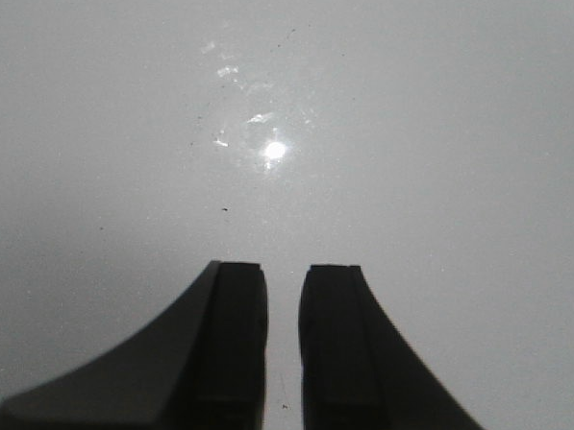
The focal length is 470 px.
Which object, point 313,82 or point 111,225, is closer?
point 111,225

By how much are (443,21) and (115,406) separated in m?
0.36

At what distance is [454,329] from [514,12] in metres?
0.24

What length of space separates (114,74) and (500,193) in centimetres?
27.0

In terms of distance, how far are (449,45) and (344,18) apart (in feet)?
0.26

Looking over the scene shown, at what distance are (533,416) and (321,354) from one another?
0.696 feet

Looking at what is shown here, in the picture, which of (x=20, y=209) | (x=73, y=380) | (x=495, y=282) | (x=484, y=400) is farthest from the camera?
(x=20, y=209)

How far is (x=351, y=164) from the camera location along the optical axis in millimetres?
299

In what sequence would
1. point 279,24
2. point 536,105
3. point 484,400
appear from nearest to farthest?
1. point 484,400
2. point 536,105
3. point 279,24

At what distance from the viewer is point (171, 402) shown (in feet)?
0.21

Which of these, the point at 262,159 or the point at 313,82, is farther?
the point at 313,82

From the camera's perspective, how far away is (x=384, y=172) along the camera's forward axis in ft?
0.97

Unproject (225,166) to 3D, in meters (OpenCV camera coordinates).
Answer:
(-0.039, -0.031, 0.300)

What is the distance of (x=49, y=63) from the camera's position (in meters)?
0.34

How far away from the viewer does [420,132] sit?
30.7 cm

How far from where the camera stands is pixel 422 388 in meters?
0.07

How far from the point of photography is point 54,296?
27.0 cm

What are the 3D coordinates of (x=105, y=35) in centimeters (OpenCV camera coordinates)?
(-13.6, -13.5, 34.7)

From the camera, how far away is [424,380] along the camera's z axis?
7.7 cm

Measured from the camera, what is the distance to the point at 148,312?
0.27 metres

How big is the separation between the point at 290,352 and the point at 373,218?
0.300 feet

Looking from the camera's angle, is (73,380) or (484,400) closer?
(73,380)

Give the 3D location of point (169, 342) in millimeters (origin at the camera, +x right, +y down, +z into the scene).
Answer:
(-19, 21, 80)
